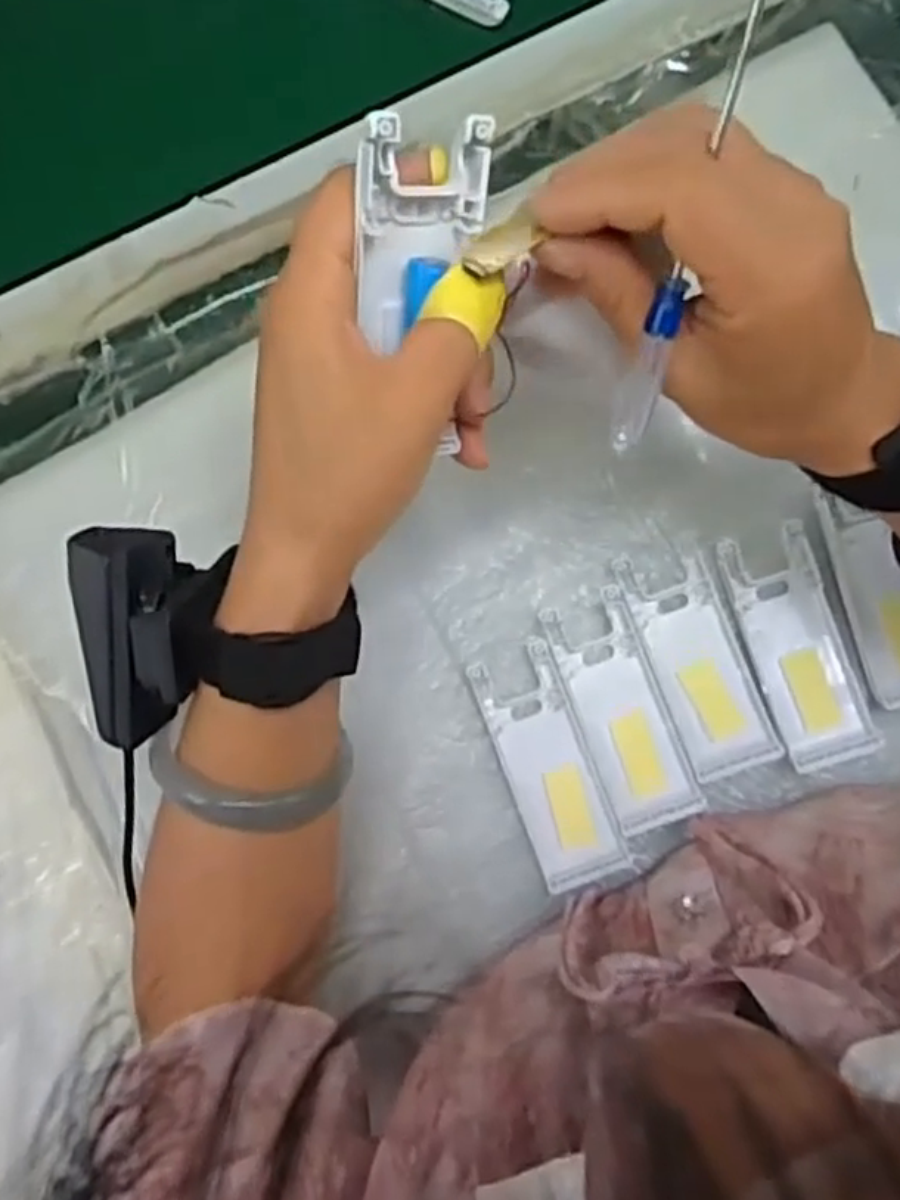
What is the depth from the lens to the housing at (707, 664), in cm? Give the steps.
Edge pixels: (648, 553), (740, 772)
Physical size parallel to the image plane ≈ 10.6 cm
Size in pixels = √((740 − 648)² + (772 − 553)²) = 238 px
Focal length ≈ 960 px
Distance from the camera = focal length × physical size / size in pixels = 960 × 10.6 / 238 = 42.8 cm
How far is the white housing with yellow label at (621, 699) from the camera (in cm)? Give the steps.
Edge pixels: (550, 610), (644, 832)
Physical size parallel to the image plane ≈ 10.7 cm
Size in pixels = √((644 − 550)² + (832 − 610)²) = 241 px
Distance from the camera = focal length × physical size / size in pixels = 960 × 10.7 / 241 = 42.6 cm
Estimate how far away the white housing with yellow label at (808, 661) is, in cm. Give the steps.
Edge pixels: (735, 540), (818, 771)
Physical size parallel to the image plane ≈ 10.8 cm
Size in pixels = √((818 − 735)² + (771 − 540)²) = 245 px
Distance from the camera = focal length × physical size / size in pixels = 960 × 10.8 / 245 = 42.3 cm
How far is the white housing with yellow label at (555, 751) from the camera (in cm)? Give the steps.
Edge pixels: (479, 662), (571, 891)
Physical size parallel to the image plane ≈ 11.1 cm
Size in pixels = √((571 − 479)² + (891 − 662)²) = 247 px
Distance from the camera = focal length × physical size / size in pixels = 960 × 11.1 / 247 = 43.1 cm
